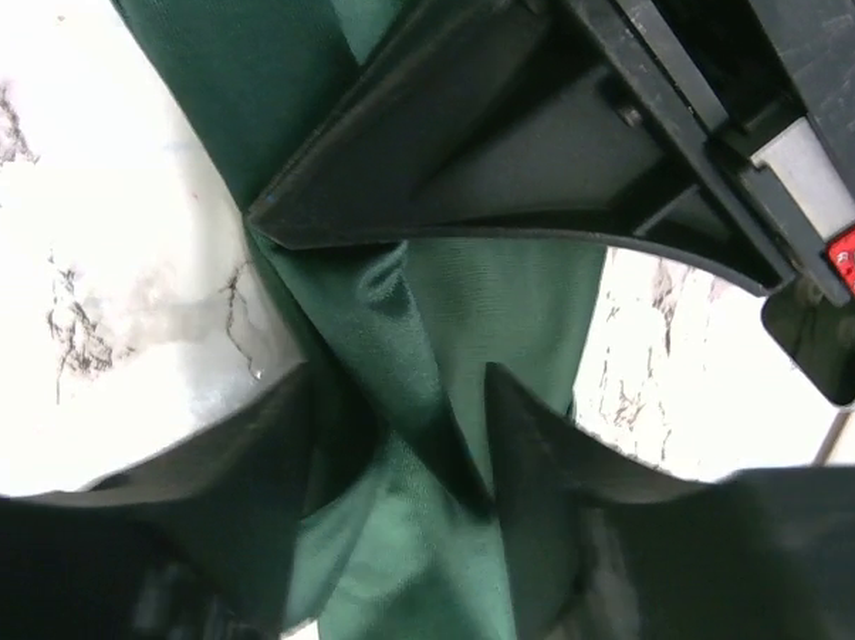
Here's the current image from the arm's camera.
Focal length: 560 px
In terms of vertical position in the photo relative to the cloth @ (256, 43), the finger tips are further down.
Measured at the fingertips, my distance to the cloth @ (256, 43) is 87 mm.
